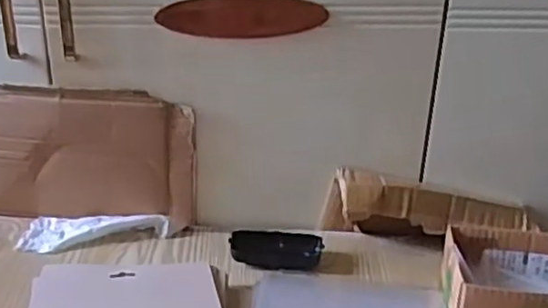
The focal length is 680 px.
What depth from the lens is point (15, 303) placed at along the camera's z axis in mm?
726

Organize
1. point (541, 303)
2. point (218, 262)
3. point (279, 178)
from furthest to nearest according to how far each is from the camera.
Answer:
point (279, 178) > point (218, 262) > point (541, 303)

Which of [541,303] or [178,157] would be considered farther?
[178,157]

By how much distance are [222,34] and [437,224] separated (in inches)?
13.88

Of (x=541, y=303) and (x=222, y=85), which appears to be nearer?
(x=541, y=303)

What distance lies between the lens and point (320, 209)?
920 millimetres

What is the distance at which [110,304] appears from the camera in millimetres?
695

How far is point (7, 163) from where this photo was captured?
34.23 inches

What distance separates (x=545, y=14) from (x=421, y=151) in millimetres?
209

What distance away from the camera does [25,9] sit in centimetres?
79.3

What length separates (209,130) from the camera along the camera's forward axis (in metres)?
0.877

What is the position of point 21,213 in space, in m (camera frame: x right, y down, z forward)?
(-0.345, 0.080, 0.900)

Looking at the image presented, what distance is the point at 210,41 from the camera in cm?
82.9

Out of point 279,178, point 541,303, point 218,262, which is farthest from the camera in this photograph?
point 279,178

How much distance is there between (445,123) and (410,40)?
11.8cm

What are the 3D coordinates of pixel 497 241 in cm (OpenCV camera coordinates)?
(25.2, 10.0, 78.8)

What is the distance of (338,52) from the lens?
83.4 cm

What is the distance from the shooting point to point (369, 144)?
0.887 metres

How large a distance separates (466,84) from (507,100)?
0.177 ft

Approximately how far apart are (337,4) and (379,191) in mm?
230

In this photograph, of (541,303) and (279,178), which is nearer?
(541,303)

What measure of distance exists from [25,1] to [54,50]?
65 millimetres

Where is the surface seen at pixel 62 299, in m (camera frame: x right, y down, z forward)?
(-0.223, 0.153, 0.693)
